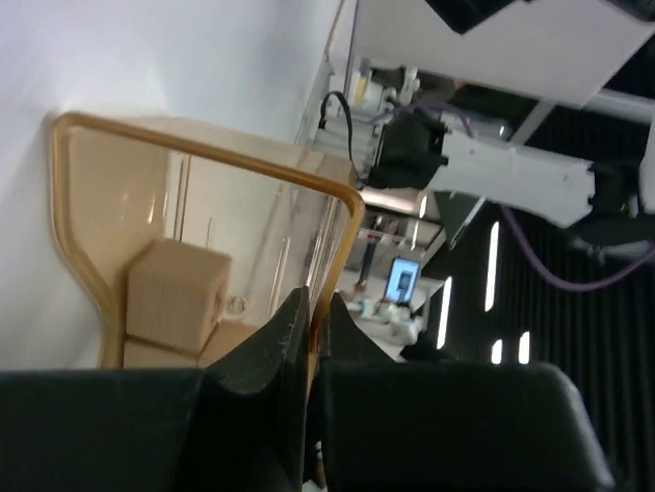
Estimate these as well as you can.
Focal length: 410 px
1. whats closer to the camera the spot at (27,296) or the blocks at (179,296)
the spot at (27,296)
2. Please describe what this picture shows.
The picture shows a dark gripper at the rim of a clear container with an amber-coloured edge, which holds light-tan blocks and rests on a white surface, with a robotic arm and a lit screen in the background.
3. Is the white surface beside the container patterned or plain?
The white surface is plain, with no evident pattern.
